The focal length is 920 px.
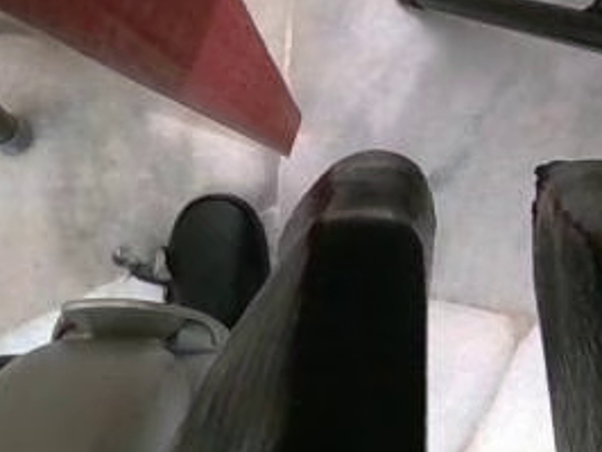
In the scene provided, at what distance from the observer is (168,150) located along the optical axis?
65.5cm

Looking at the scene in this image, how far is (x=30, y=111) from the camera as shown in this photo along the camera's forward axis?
0.657m

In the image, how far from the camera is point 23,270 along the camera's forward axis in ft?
2.201

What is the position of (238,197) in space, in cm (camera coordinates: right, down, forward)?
(-4.1, -2.2, 64.9)

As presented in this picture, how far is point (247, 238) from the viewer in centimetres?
63.1

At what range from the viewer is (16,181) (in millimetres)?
663

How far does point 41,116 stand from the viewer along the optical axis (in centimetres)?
65.7

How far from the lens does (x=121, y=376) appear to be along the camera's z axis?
9.75 inches

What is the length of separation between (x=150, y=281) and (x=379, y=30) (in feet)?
0.779

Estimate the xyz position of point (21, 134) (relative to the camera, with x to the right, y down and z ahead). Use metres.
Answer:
(-0.192, -0.066, 0.659)

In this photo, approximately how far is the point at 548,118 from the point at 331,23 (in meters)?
0.171

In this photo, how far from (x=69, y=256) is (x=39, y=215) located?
1.38 inches

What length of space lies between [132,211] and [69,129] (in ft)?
0.236

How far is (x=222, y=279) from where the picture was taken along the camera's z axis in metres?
0.621

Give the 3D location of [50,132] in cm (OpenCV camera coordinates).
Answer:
(-17.2, -6.8, 65.8)

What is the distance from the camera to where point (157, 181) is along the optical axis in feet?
2.158

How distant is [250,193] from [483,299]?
0.603 ft
